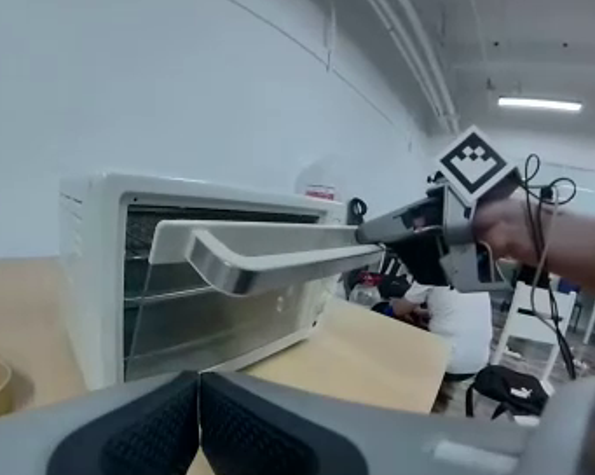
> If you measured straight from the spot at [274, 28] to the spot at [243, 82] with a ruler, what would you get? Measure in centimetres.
54.7 centimetres.
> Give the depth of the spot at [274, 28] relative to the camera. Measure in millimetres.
1511 millimetres.
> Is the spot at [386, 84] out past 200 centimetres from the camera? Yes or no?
Yes.
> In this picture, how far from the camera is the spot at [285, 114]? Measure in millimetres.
1685 millimetres.
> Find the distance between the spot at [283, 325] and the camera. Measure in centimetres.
43.6 centimetres.
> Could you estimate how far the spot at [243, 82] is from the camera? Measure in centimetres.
135.9 centimetres.
